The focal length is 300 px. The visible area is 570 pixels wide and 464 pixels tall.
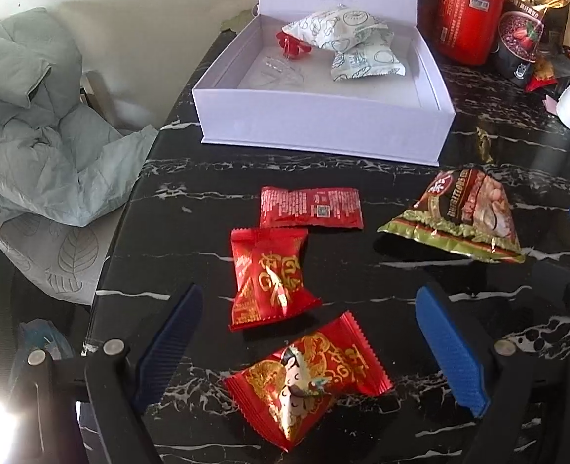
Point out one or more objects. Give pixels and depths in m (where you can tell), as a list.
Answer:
- open lilac box [321, 124]: 0.238 m
- gold-brown packet [459, 218]: 0.180 m
- grey-green jacket [10, 114]
- red canister [469, 16]: 0.292 m

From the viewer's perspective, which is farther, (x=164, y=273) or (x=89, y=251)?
(x=89, y=251)

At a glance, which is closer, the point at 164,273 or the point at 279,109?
the point at 164,273

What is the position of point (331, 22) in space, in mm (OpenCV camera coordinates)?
(47, -225, 268)

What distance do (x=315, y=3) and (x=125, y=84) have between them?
0.60 meters

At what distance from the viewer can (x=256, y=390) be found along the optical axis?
0.15 meters

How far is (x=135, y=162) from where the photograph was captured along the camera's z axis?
1.982 ft

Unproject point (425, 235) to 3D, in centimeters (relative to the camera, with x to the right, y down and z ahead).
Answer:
(9.3, 0.4, 18.7)

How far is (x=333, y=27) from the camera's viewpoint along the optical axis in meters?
0.27

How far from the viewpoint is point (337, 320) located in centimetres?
17.5

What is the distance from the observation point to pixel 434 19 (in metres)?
0.35

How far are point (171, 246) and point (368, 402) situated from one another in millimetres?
173

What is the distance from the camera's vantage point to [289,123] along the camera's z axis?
24.3cm

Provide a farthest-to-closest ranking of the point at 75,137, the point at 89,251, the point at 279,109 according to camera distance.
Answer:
the point at 75,137 > the point at 89,251 > the point at 279,109

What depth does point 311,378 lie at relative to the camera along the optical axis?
0.14 m

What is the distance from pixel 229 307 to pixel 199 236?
0.06 meters

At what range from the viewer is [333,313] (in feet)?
0.61

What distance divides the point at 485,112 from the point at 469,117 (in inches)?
1.38
